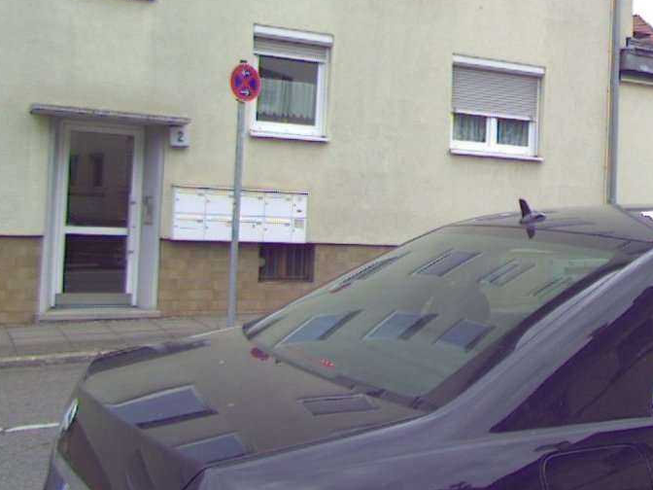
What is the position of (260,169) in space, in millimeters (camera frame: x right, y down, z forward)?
(-809, -959, 13017)

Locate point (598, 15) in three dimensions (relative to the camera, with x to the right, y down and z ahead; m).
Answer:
(4.35, -3.58, 14.86)

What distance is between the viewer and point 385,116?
1359cm

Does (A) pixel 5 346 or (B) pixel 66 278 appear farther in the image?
(B) pixel 66 278

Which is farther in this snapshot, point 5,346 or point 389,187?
point 389,187

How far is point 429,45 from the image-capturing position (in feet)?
45.1

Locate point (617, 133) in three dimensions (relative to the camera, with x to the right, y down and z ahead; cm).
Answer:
(475, -174, 1514)

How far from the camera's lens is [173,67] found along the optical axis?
12.5 metres

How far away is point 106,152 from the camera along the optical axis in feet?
55.9

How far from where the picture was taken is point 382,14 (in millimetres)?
13502

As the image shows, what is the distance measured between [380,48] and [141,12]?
318 centimetres

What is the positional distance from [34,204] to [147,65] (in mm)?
2053

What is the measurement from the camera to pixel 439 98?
13.9 m

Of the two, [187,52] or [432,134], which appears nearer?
[187,52]

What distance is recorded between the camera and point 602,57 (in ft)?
48.9

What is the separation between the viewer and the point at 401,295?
2.88 meters

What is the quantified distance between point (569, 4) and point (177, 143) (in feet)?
21.2

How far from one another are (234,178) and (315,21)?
231cm

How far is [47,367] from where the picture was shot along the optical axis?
9.50 meters

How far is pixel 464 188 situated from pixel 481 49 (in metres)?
2.03

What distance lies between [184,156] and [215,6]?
1.89 metres

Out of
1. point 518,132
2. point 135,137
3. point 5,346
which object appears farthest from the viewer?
point 518,132

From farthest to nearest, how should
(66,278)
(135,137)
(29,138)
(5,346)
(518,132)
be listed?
(518,132)
(66,278)
(135,137)
(29,138)
(5,346)
